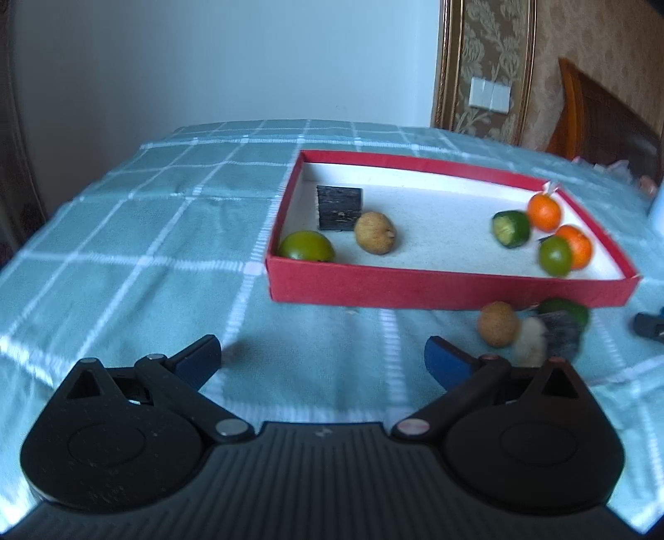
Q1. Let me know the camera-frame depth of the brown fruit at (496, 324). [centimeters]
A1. Roughly 15.1 centimeters.

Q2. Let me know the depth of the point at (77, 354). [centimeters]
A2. The camera is 13.7 centimeters from the point at (77, 354).

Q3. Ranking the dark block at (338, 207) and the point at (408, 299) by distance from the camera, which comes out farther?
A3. The dark block at (338, 207) is the more distant one.

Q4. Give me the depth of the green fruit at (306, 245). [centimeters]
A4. Looks like 17.6 centimeters.

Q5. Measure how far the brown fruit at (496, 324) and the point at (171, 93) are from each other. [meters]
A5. 0.847 meters or so.

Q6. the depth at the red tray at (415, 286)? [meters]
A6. I'd say 0.167 meters.

